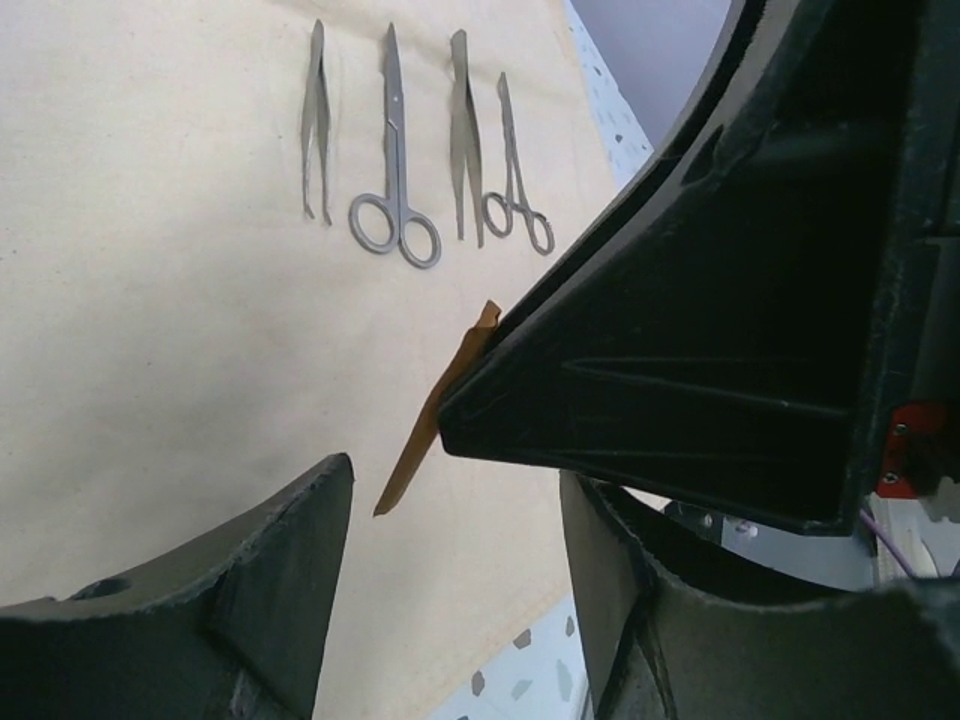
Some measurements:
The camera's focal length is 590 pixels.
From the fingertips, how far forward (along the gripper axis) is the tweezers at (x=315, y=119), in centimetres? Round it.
Around 17 centimetres to go.
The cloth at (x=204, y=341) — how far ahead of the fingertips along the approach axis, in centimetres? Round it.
About 6 centimetres along the axis.
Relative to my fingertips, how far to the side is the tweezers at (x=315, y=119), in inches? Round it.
About 3 inches to the left.
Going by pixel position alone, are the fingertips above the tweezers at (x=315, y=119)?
No.
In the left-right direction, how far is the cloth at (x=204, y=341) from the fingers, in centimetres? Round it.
Probably 9 centimetres to the left.
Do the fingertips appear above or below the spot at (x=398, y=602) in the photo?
The fingertips appear above the spot at (x=398, y=602) in the photo.
